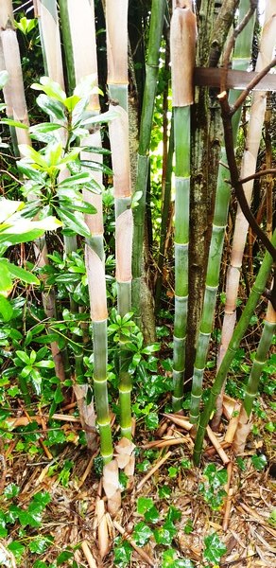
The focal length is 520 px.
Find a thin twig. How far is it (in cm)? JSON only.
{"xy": [152, 470], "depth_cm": 209.3}
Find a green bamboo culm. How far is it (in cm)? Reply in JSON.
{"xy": [125, 310], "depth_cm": 173.3}
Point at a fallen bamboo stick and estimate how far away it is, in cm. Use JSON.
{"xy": [227, 509], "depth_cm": 200.9}
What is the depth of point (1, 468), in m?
2.064
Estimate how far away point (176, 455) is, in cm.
217.1
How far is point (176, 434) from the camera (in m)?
2.211
